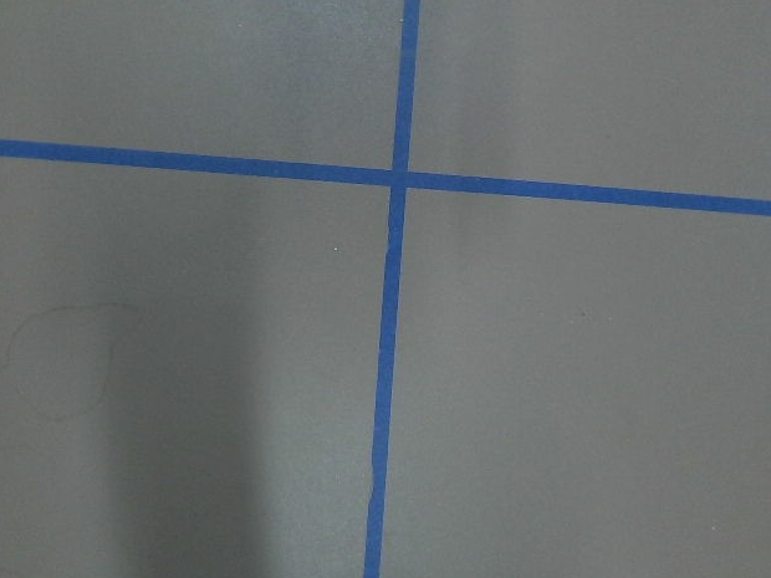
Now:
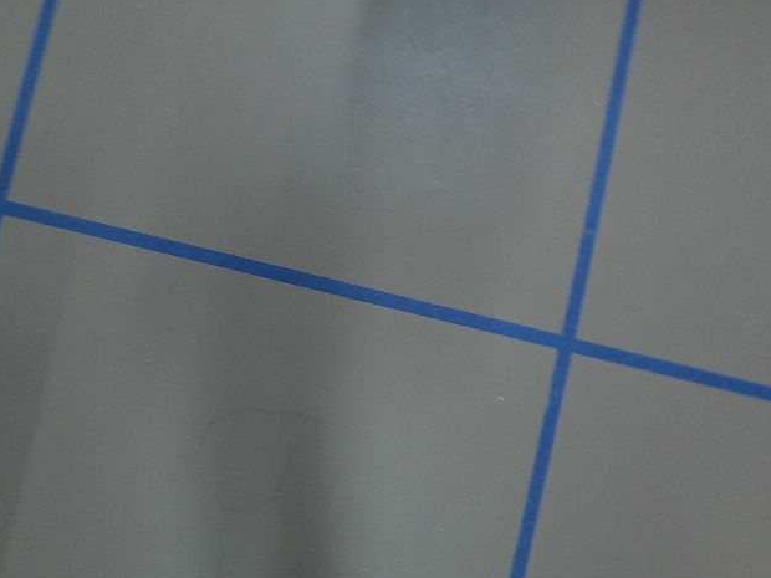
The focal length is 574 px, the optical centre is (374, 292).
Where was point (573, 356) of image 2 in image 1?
[408, 190]
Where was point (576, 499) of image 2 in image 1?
[432, 342]
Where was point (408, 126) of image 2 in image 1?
out of view
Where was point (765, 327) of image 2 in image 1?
[607, 131]
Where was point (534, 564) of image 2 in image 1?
[397, 417]
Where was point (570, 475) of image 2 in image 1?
[422, 318]
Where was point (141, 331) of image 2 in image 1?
out of view
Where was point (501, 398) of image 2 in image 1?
[337, 248]
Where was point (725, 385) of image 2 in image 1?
[573, 199]
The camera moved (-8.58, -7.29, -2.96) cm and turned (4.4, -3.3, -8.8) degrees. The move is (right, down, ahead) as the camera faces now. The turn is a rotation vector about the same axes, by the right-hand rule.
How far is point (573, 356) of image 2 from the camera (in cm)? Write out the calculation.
Match in image 1: (408, 190)
Lens distortion: small
With the camera's turn undone = (408, 190) rotated by (-4.4, 3.3, 8.8) degrees = (453, 243)
Parallax in x = 453 − 573 = -120 px
Pixels from centre = 453 − 374 = 79 px
Depth = (focal length × move right − pixels from centre × move ahead) ÷ parallax = (574 × (-8.58) − 79 × (-2.96)) ÷ (-120) = (-4924.92 − (-233.84)) ÷ (-120) = -4691.08 ÷ (-120) = 39.1 cm
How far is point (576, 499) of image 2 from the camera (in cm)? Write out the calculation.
Match in image 1: (432, 342)
Lens distortion: small
With the camera's turn undone = (432, 342) rotated by (-4.4, 3.3, 8.8) degrees = (454, 398)
Parallax in x = 454 − 576 = -122 px
Pixels from centre = 454 − 374 = 80 px
Depth = (focal length × move right − pixels from centre × move ahead) ÷ parallax = (574 × (-8.58) − 80 × (-2.96)) ÷ (-122) = (-4924.92 − (-236.8)) ÷ (-122) = -4688.12 ÷ (-122) = 38.4 cm
